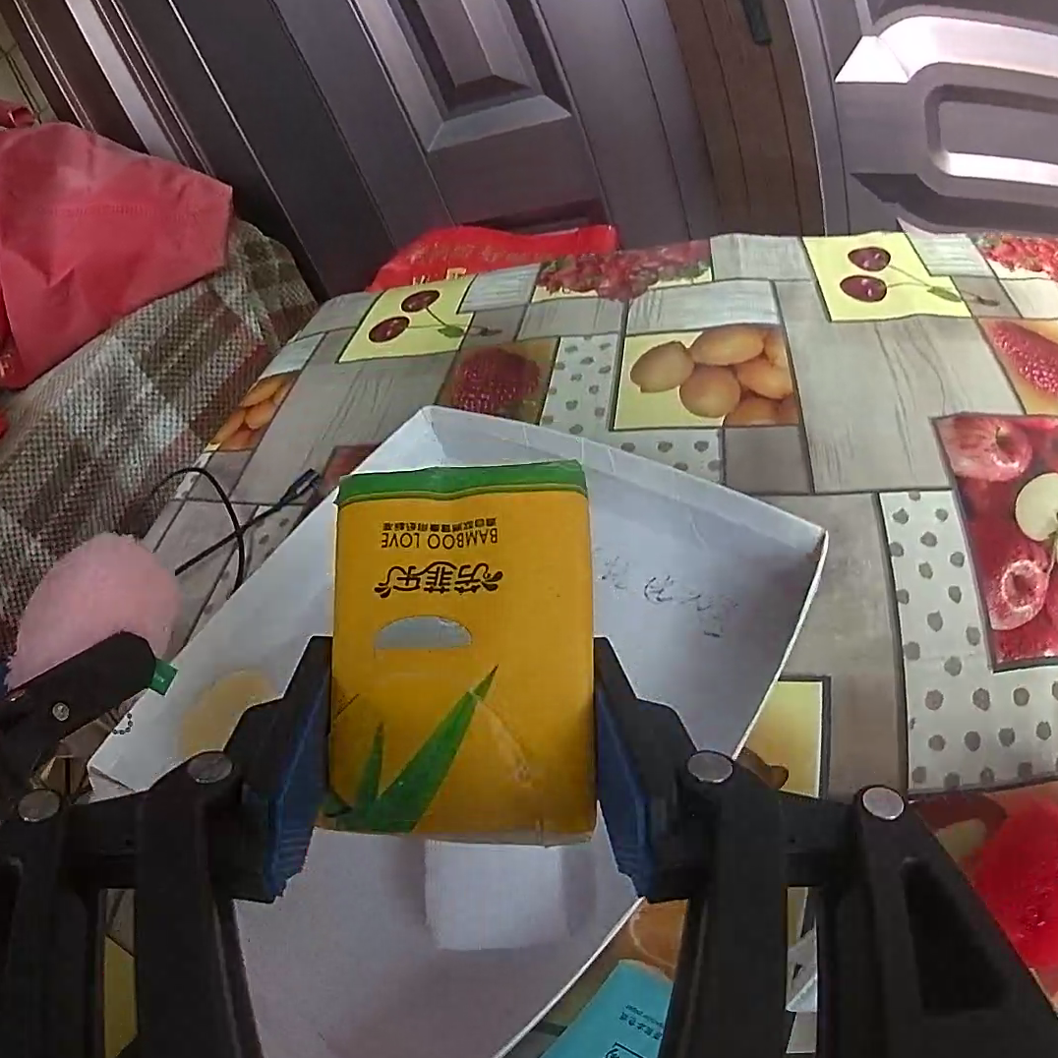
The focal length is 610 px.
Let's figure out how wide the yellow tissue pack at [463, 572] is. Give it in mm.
My estimate is 45 mm.
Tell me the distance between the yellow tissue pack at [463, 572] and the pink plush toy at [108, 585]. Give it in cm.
Best guess: 12.5 cm.
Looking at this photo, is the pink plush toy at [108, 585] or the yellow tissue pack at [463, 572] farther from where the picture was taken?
Farther: the pink plush toy
